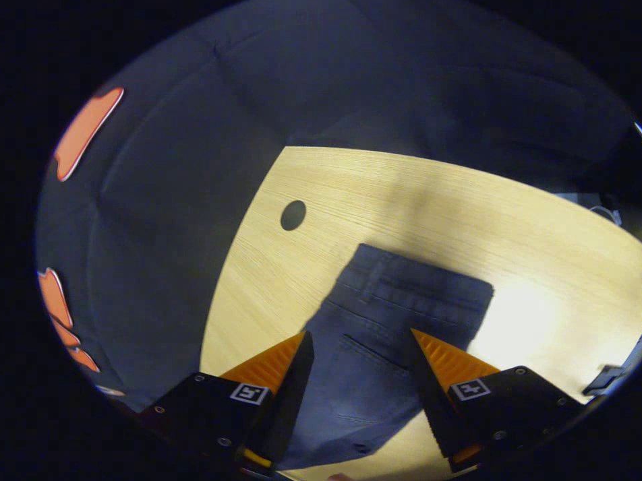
Question: The jeans near (384, 328) closer than pixel (197, 117)? Answer yes or no.
Answer: yes

Question: How far is the bench near (525, 220) to the jeans near (384, 328) (millimeters)? Roughly is fine. Digits only.
Answer: 180

Question: Estimate the distance from the camera to the bench near (525, 220). Use millimeters. Roughly is fine. Digits only.
Answer: 123

